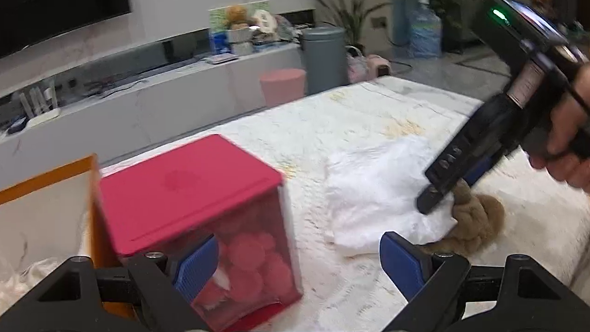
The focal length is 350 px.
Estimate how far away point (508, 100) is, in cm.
19.0
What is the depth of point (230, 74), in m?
1.726
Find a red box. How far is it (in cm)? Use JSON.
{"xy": [203, 188], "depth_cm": 21.5}
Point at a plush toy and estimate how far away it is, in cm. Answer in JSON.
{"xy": [481, 232], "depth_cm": 27.2}
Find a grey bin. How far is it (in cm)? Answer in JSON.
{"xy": [324, 44], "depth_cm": 172.4}
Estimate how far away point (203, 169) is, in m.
0.237
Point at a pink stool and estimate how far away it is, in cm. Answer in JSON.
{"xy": [283, 85], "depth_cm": 152.6}
